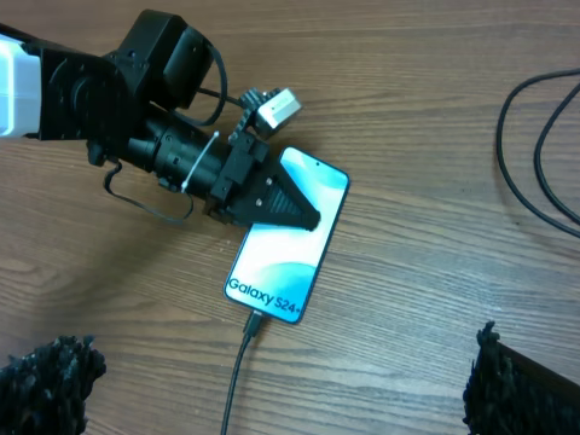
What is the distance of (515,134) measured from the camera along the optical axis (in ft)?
1.229

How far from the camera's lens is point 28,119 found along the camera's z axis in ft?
0.769

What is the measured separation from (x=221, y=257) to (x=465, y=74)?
12.72 inches

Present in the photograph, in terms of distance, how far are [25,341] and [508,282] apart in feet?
1.629

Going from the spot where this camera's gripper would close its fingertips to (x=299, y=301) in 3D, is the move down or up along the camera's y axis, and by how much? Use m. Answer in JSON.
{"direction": "down", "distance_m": 0.042}

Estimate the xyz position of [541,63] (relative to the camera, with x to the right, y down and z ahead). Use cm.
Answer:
(25.6, -15.6, 39.7)

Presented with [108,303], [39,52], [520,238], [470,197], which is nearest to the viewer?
[39,52]

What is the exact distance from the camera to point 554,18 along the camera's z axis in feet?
1.355

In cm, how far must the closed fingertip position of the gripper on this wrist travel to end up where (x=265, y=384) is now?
27.6

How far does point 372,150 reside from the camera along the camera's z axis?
0.410 meters

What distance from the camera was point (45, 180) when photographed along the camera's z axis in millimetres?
529

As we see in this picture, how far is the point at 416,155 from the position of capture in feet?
1.294

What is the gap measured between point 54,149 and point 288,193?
39.3cm

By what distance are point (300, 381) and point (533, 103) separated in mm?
344

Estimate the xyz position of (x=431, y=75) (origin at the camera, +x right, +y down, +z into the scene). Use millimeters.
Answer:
(155, -155, 427)

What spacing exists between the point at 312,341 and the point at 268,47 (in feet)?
1.230

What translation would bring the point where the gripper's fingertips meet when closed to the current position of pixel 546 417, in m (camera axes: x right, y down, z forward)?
(0.047, 0.002, -0.025)

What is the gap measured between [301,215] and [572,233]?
0.739ft

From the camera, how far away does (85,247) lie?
18.23 inches

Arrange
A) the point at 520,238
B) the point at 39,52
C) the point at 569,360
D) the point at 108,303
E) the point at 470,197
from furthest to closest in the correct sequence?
the point at 108,303 → the point at 470,197 → the point at 520,238 → the point at 569,360 → the point at 39,52

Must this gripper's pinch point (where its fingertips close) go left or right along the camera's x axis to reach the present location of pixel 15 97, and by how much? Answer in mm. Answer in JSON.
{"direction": "left", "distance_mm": 159}

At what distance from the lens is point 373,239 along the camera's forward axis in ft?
1.217

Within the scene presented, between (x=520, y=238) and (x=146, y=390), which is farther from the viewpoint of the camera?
(x=146, y=390)

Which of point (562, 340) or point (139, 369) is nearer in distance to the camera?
point (562, 340)

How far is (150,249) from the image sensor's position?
0.436m

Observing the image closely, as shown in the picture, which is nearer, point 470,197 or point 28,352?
point 470,197

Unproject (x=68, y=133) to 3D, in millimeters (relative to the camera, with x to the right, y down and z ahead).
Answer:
(-149, -56, 260)
